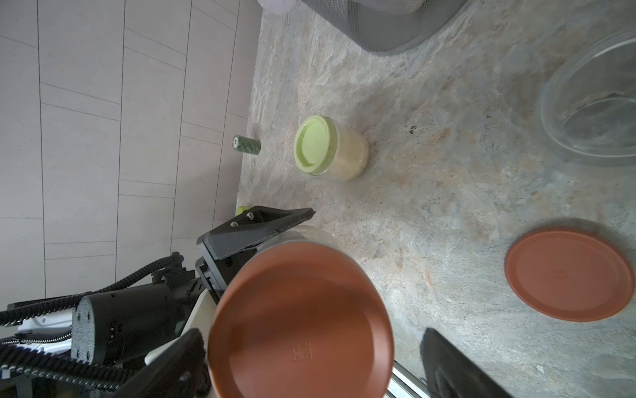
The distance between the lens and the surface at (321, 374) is 9.6 cm.
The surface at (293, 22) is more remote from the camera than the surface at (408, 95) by 21.0 cm.
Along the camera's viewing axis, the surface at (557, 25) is 23.2 cm out.
